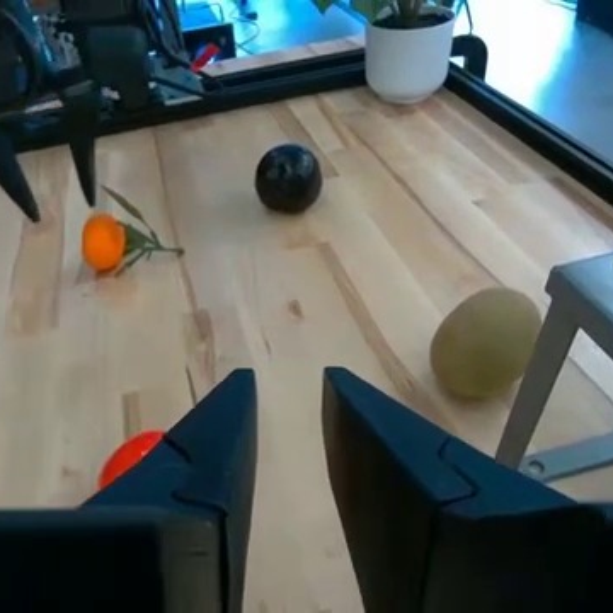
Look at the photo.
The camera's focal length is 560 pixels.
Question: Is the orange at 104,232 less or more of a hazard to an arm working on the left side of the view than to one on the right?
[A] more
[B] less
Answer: [A]

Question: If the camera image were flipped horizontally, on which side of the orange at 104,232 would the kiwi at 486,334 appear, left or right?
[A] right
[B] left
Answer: [B]

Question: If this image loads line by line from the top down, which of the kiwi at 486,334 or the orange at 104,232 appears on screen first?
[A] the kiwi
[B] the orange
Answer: [B]

